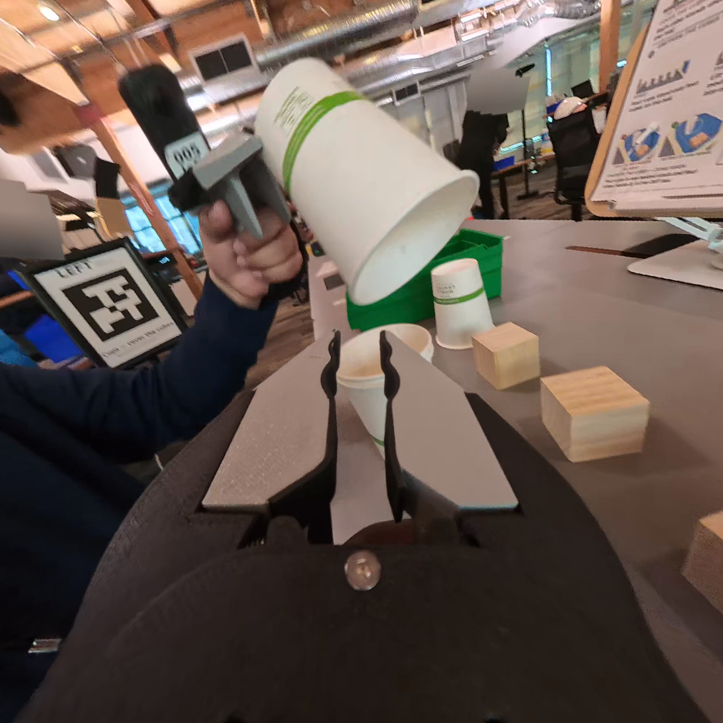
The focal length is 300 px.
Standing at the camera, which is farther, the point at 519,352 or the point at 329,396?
the point at 519,352

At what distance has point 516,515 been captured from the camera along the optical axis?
6.2cm

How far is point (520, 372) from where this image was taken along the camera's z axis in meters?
0.337

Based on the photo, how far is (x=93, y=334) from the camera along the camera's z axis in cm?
79.3

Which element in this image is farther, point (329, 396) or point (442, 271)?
point (442, 271)

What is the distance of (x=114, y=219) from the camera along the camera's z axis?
202.3 cm

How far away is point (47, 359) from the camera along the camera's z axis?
69.65 inches

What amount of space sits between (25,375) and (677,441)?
0.636 m

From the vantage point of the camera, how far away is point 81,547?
10.62 inches

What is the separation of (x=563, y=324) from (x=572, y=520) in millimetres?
433

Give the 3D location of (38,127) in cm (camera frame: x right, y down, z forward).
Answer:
(-410.7, -297.2, 385.8)

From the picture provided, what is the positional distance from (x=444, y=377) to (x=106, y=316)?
100.5cm

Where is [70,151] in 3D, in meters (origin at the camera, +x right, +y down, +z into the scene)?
(-4.447, -3.204, 4.638)

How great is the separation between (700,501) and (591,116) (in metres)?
3.009

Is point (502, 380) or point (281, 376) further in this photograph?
point (502, 380)

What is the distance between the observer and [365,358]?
28.5 cm

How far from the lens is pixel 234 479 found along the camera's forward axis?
0.223ft
